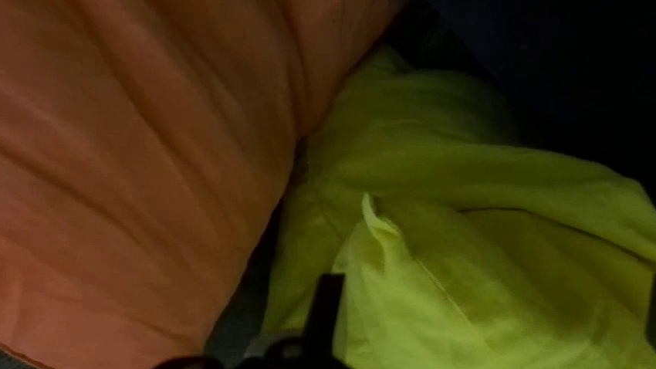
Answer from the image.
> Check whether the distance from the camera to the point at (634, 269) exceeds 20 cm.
Yes.
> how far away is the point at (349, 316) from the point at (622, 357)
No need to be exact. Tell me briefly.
Somewhere around 13 cm.
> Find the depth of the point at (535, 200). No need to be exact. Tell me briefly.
The point at (535, 200) sits about 29 cm away.
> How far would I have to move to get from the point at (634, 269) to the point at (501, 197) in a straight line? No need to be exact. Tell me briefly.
I'd say 8 cm.
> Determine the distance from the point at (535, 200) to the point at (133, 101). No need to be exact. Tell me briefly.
It's about 20 cm.
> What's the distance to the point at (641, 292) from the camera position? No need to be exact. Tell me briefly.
Its depth is about 27 cm.
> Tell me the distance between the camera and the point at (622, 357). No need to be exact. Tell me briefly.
Looks like 24 cm.
